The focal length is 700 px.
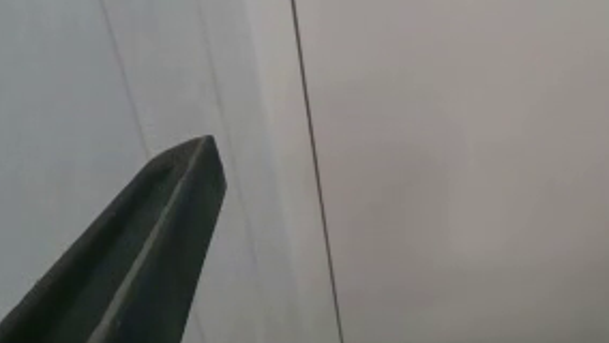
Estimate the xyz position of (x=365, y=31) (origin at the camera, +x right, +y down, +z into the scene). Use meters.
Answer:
(0.045, -0.103, 0.513)

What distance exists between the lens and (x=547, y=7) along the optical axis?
1.565ft

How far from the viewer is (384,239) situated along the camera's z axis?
0.620m

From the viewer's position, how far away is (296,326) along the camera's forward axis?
659 mm

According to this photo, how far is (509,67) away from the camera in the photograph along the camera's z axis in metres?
0.508

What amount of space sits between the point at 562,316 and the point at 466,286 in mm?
104

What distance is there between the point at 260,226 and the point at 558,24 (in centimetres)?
26.8

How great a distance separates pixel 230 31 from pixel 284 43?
0.218 feet

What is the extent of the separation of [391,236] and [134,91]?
0.336 m

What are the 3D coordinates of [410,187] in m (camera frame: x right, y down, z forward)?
(0.089, 0.013, 0.585)

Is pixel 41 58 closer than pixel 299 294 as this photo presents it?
Yes

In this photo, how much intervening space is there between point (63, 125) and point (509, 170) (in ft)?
1.244

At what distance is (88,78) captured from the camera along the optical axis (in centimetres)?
29.8

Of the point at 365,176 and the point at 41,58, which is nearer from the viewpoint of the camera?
the point at 41,58

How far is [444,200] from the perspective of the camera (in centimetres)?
58.7

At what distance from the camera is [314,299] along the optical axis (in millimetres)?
668

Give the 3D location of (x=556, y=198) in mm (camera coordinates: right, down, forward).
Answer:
(212, 22, 567)

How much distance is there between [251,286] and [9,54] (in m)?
0.314

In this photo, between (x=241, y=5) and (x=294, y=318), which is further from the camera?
(x=294, y=318)

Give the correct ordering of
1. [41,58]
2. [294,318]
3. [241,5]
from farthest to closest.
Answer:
[294,318] → [241,5] → [41,58]

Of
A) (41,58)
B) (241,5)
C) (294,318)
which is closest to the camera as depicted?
(41,58)

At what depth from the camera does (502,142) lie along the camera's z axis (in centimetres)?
54.6

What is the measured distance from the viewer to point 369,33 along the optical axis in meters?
0.513
